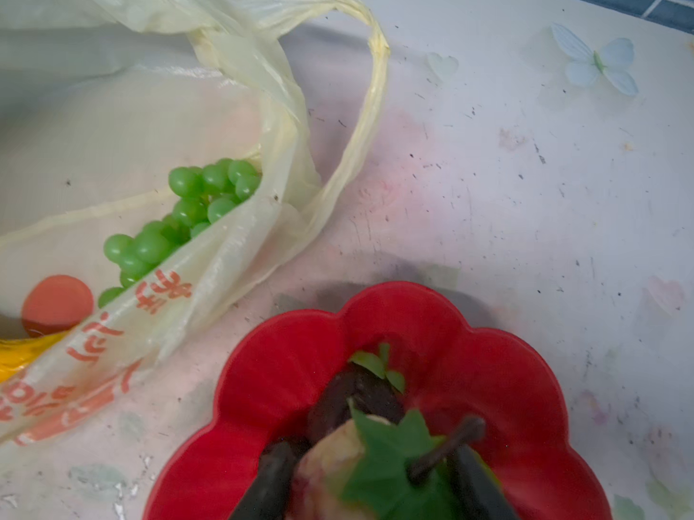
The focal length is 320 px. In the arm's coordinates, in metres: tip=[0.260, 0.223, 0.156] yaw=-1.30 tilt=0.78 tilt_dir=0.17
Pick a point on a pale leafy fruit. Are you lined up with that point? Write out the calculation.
Pale leafy fruit: pixel (326, 470)
Going straight down, the gripper lands at: (362, 458)
Gap right in the picture ≈ -0.010 m
Gap up in the picture ≈ 0.001 m
Picture right, in the arm's axes = (cos(yaw), sin(yaw)) = (cos(-1.30), sin(-1.30)) = (0.267, -0.964)
Picture up, in the arm's axes = (-sin(yaw), cos(yaw)) = (0.964, 0.267)
Move = gap right × picture right + gap up × picture up = -0.010 × (0.267, -0.964) + 0.001 × (0.964, 0.267) = (-0.002, 0.010) m
New position = tip + move = (0.260, 0.223) + (-0.002, 0.010) = (0.258, 0.233) m
Distance to move = √((-0.002)² + 0.010²) = 0.010 m
Lined up (within 0.02 m)? 0.010 < 0.02, so yes
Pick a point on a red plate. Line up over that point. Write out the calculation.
Red plate: pixel (495, 371)
Going straight down, the gripper lands at: (362, 458)
Gap right in the picture ≈ 0.103 m
Gap up in the picture ≈ 0.026 m
Picture right, in the arm's axes = (cos(yaw), sin(yaw)) = (cos(-1.30), sin(-1.30)) = (0.267, -0.964)
Picture up, in the arm's axes = (-sin(yaw), cos(yaw)) = (0.964, 0.267)
Move = gap right × picture right + gap up × picture up = 0.103 × (0.267, -0.964) + 0.026 × (0.964, 0.267) = (0.053, -0.092) m
New position = tip + move = (0.260, 0.223) + (0.053, -0.092) = (0.313, 0.131) m
Distance to move = √(0.053² + (-0.092)²) = 0.106 m
Already lined up (within 0.02 m)? 0.106 ≥ 0.02, so no
